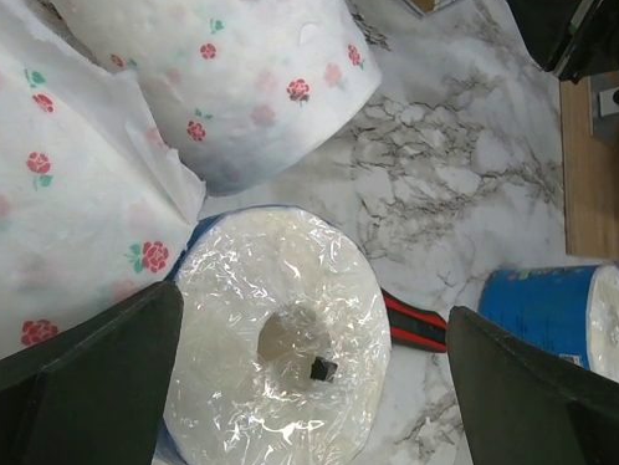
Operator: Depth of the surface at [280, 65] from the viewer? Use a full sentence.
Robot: The camera is separated from the surface at [280, 65] by 7.8 in.
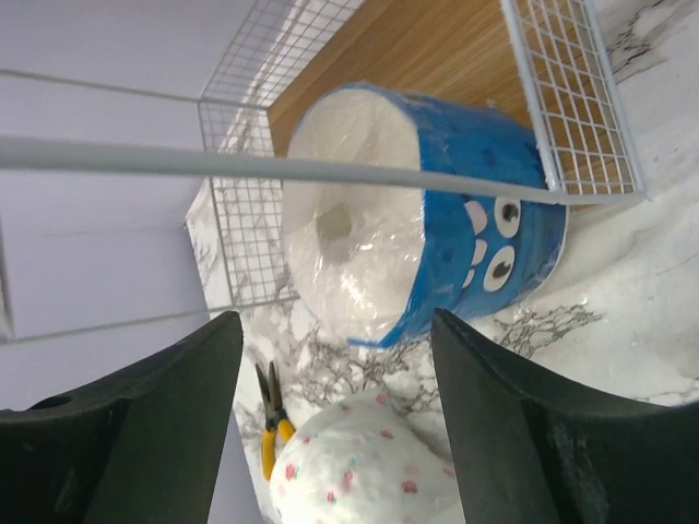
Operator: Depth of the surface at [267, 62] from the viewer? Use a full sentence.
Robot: The camera is separated from the surface at [267, 62] by 17.7 in.
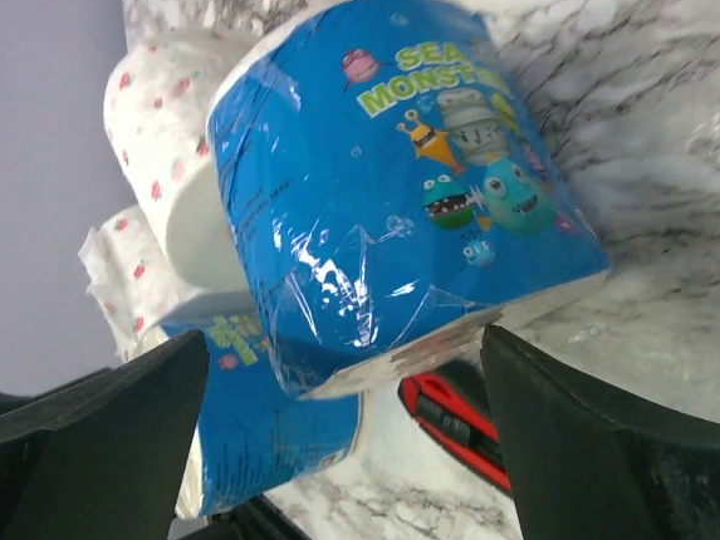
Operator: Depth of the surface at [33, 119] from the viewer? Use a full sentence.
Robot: The camera is separated from the surface at [33, 119] by 23.2 in.
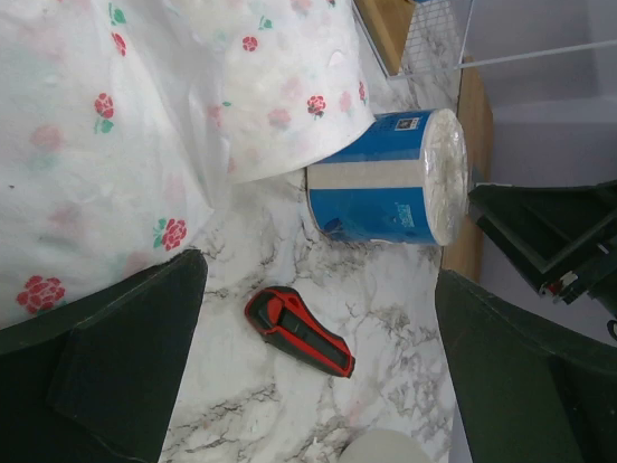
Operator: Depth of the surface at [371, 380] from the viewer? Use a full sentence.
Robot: The camera is separated from the surface at [371, 380] by 19.0 in.
